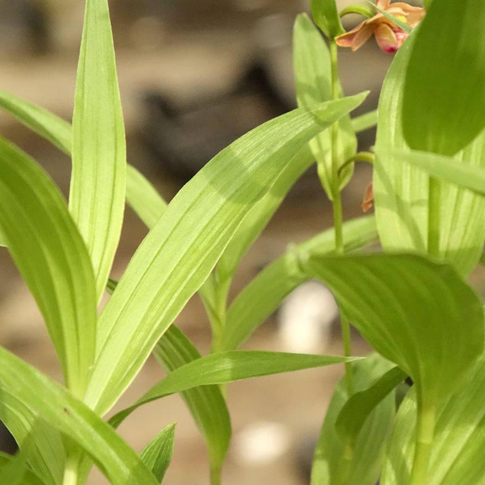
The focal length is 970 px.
**depth from camera for the surface at (60, 319)
A rough figure will do.**
397 millimeters

**Need depth of the broad green leaf @ (194, 243) from the camera. A rough figure will do.**
407 millimeters

**what depth is the plant stem @ (339, 207) at
A rough figure will do.**
463 millimeters

**How far off is the surface at (172, 254) from whoever took this picture? A rough figure will do.**
407 millimeters

**Give me the direct distance from the broad green leaf @ (194, 243) to the plant stem @ (339, 207). A rough figure will do.**
89 millimeters

**Find the depth of the surface at (78, 309). A rough figure will do.**
398 millimeters

**So how far is the surface at (475, 408) from the surface at (60, 319)? A rough figure will do.**
178 millimeters

